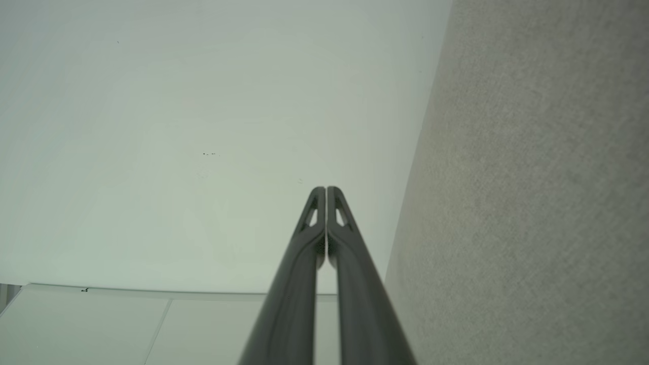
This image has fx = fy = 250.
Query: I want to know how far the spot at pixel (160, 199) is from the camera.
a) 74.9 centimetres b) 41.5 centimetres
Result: a)
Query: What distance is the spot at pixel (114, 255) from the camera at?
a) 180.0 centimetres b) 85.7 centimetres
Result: b)
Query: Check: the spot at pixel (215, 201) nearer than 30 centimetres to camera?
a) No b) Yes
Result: a)
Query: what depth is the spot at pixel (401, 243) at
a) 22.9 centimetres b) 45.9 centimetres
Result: b)
